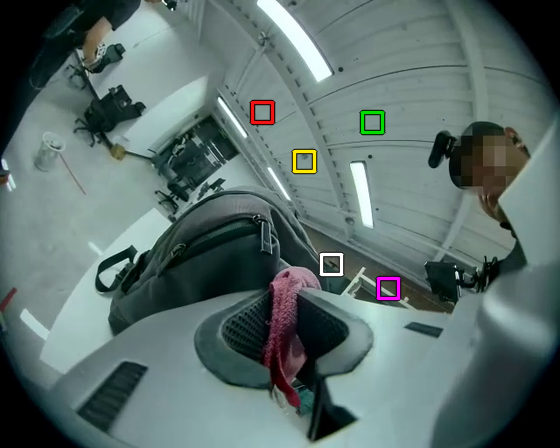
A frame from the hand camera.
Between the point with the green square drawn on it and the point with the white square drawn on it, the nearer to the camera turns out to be the point with the green square drawn on it.
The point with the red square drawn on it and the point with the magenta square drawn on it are 4.74m apart.
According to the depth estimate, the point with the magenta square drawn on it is 2.16m from the camera.
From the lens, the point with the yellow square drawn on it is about 2.83m away.
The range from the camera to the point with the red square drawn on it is 2.46m.
